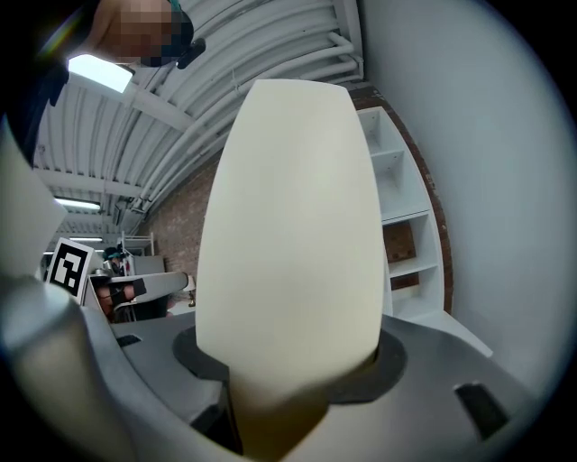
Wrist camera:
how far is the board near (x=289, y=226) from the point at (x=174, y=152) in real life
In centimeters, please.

About 199.3 centimeters apart.

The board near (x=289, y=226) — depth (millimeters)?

I'd say 60 millimeters.

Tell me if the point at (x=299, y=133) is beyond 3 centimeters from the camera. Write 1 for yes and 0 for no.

1

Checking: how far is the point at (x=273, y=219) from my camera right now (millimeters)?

It's roughly 61 millimeters from the lens.

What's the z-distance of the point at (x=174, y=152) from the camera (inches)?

The depth is 47.1 inches.

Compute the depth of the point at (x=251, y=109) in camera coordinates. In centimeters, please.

I'd say 7.3 centimeters.

